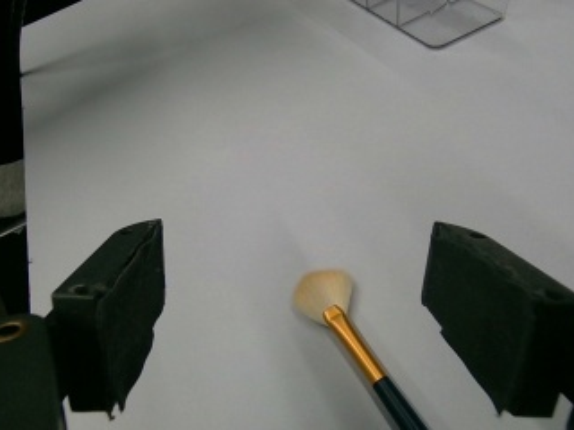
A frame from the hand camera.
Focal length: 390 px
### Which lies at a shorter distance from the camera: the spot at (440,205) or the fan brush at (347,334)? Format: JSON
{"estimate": "fan brush at (347,334)"}

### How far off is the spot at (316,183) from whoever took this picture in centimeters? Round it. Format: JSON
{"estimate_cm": 22}

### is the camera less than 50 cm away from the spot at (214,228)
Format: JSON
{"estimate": true}

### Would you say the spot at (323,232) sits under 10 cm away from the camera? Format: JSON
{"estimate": false}

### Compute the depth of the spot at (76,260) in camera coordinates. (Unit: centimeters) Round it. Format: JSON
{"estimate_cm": 23}

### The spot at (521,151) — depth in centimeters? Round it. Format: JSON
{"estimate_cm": 21}

